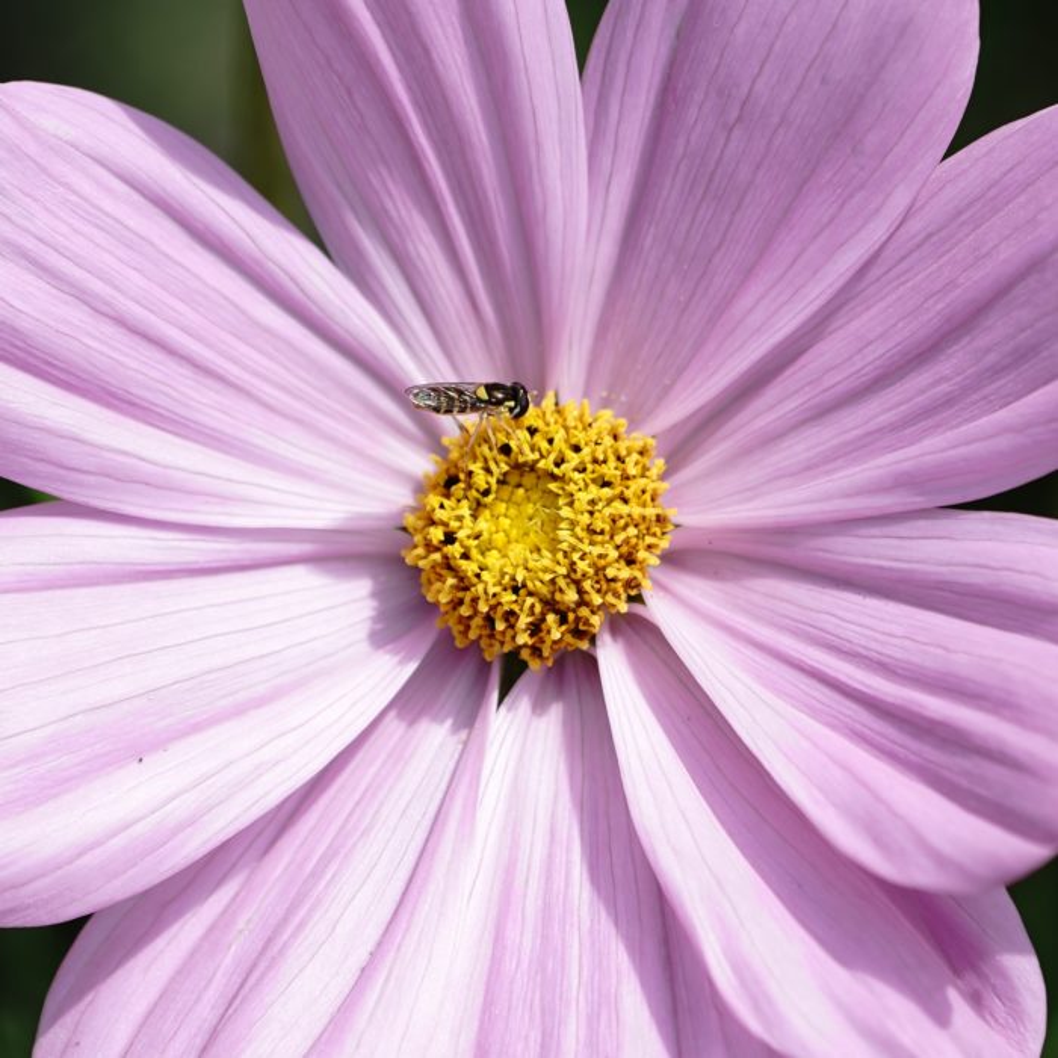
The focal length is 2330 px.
- What's the distance from my viewpoint to the insect (cm)? Use a full sentence.
- Looking through the camera, the insect is about 13.0 cm away.
- the depth at the flower disc floret (cm)? Use a full sentence.
- The distance between the camera and the flower disc floret comes out to 13.2 cm.
- Point (906, 156) is how far from the camera (cm)? Use a full sentence.
- Point (906, 156) is at a depth of 11.7 cm.
